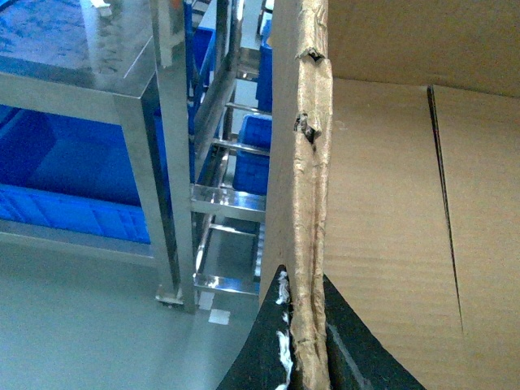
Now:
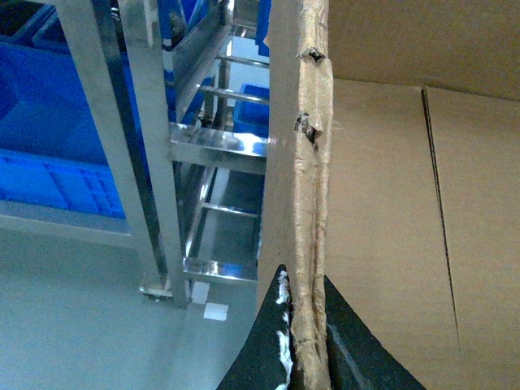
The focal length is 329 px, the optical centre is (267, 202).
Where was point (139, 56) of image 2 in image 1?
[172, 151]
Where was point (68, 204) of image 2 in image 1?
[104, 232]
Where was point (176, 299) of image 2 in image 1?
[186, 305]
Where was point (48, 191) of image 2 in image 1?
[89, 222]
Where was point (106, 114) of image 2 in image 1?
[145, 181]
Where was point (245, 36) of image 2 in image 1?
[248, 78]
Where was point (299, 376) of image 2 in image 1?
on the gripper
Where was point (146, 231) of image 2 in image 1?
[166, 255]
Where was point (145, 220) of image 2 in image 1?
[166, 247]
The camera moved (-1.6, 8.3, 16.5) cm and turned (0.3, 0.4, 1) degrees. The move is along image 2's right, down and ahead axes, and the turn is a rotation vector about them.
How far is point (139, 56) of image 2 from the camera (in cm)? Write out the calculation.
Match in image 1: (172, 151)
Lens distortion: small
Without the rotation = (172, 151) rotated by (-0.3, -0.4, -1) degrees = (169, 154)
Disparity in y = 154 − 56 = 98 px
Pixels from centre = 154 − 202 = -48 px
Depth = (focal length × move down − pixels from centre × move ahead) ÷ disparity = (329 × 8.3 − (-48) × 16.5) ÷ 98 = (2730.7 − (-792)) ÷ 98 = 3522.7 ÷ 98 = 35.9 cm
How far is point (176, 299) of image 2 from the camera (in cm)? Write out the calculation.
Match in image 1: (186, 305)
Lens distortion: small
Without the rotation = (186, 305) rotated by (-0.3, -0.4, -1) degrees = (185, 308)
Disparity in x = 185 − 176 = 9 px, too small to triangulate
Depth by eye ≈ 90.8 cm
